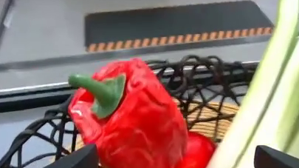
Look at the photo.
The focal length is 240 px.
Need depth of the leek near <264, 126> from the camera.
A: 32.9 cm B: 135.4 cm C: 16.2 cm D: 66.8 cm
Answer: C
Looking at the image, does the leek near <264, 126> sit to the right of the end effector?
A: Yes B: No
Answer: A
